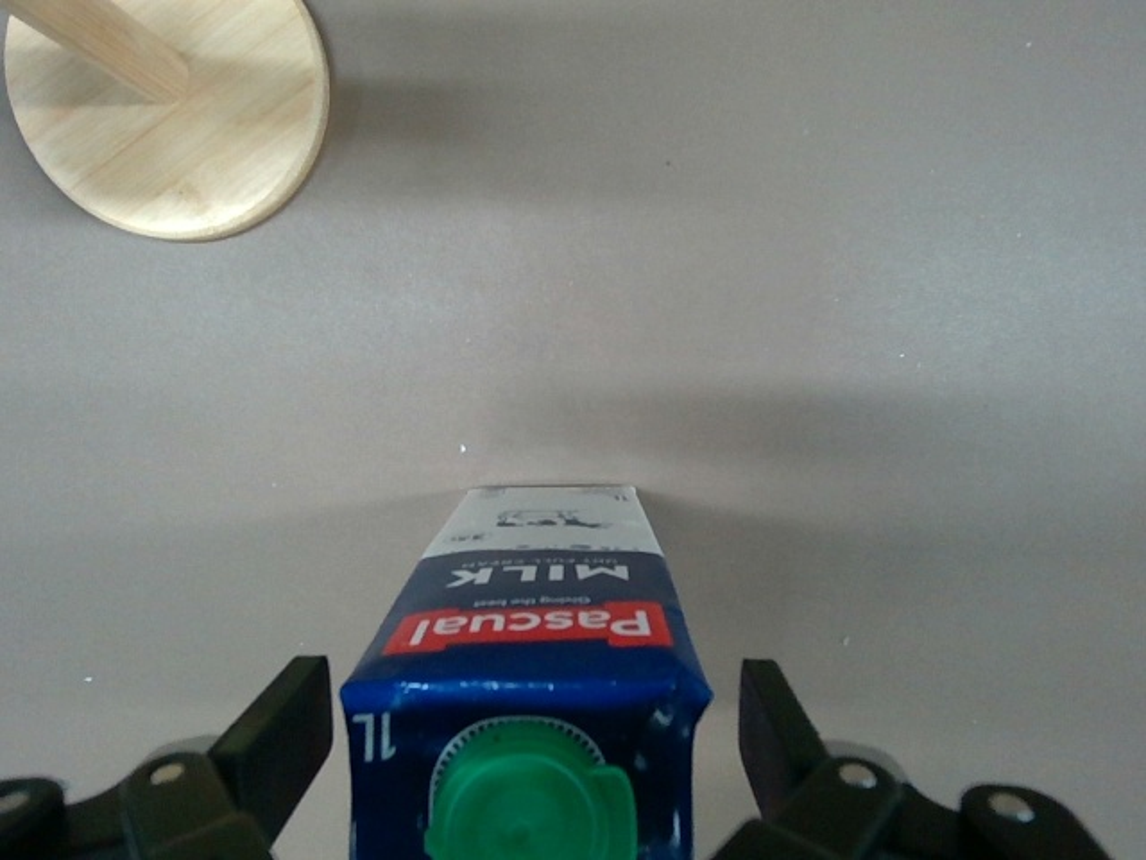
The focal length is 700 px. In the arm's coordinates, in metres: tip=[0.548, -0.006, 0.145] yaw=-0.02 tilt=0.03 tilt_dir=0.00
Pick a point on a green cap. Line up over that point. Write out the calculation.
Green cap: at (523, 789)
Spot straight below the gripper: (535, 700)
Error right in the picture ≈ 0.001 m
Error up in the picture ≈ 0.007 m, after correcting for the viewing angle (in raw pixels, the point is below the landing spot)
Picture right, in the arm's axes = (cos(yaw), sin(yaw)) = (cos(-0.02), sin(-0.02)) = (1.000, -0.020)
Picture up, in the arm's axes = (-sin(yaw), cos(yaw)) = (0.020, 1.000)
Move = error right · picture right + error up · picture up = 0.001 · (1.000, -0.020) + 0.007 · (0.020, 1.000) = (0.001, 0.007) m
Target = tip + move = (0.548, -0.006) + (0.001, 0.007) = (0.549, 0.001) m
Length of the move = √(0.001² + 0.007²) = 0.007 m
Lined up before the move (within 0.02 m)? 0.007 < 0.02, so yes
